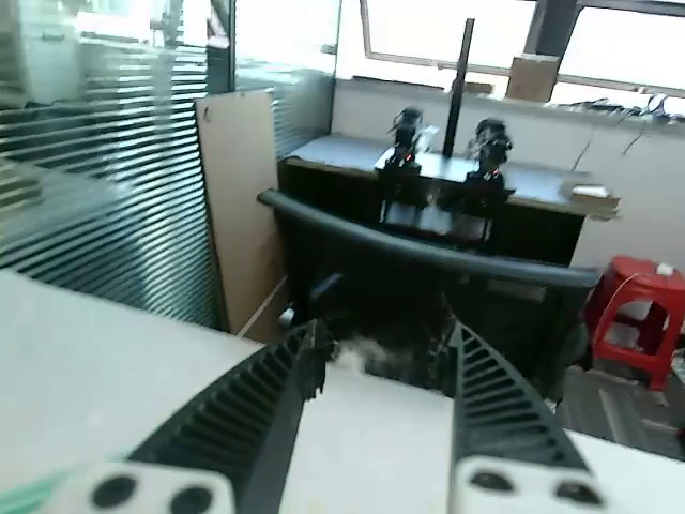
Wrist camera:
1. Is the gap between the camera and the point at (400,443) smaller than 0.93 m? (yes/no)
Yes.
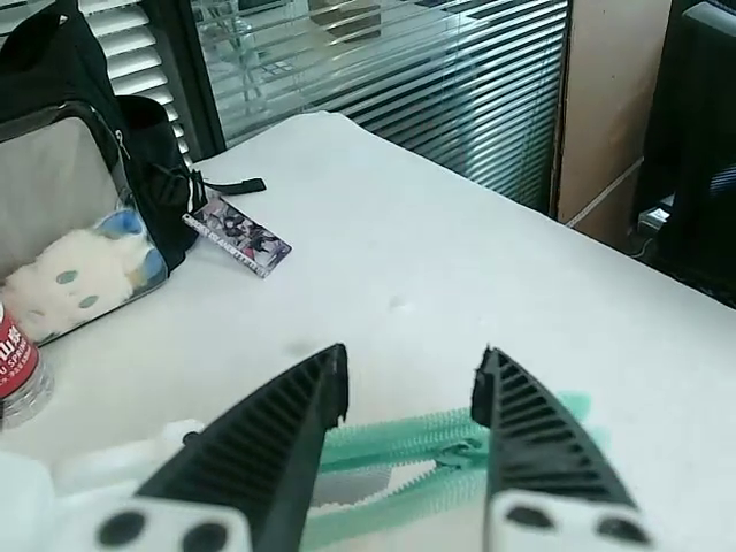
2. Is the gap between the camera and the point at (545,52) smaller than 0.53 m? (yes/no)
No.
